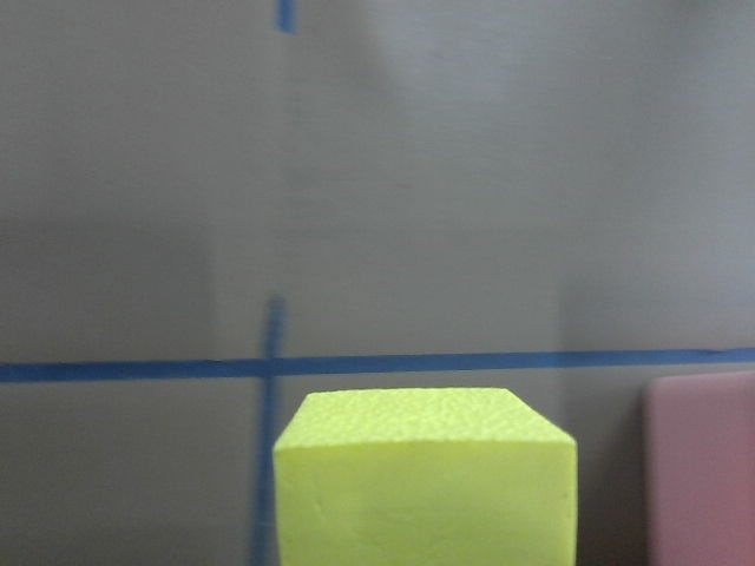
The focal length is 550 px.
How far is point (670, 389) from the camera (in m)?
0.34
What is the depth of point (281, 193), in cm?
31.5
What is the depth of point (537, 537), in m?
0.10
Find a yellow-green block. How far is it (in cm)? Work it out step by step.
Location: (394, 476)
Endpoints: (275, 476), (576, 476)
Apparent size = 576 - 275 = 301 px
Actual size ≈ 5.6 cm
Distance = focal length × actual size / apparent size = 550 × 5.6 / 301 = 10.2 cm
